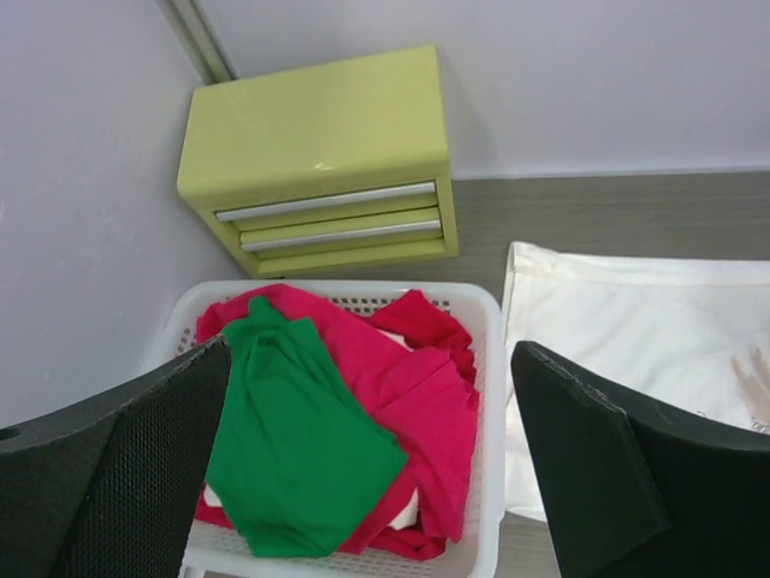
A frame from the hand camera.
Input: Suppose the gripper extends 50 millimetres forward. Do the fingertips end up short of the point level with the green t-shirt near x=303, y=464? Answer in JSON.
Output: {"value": true}
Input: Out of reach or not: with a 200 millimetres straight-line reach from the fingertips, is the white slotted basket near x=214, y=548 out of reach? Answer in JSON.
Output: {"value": true}
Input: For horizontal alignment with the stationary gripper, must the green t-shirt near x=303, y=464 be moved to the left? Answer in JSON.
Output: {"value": false}
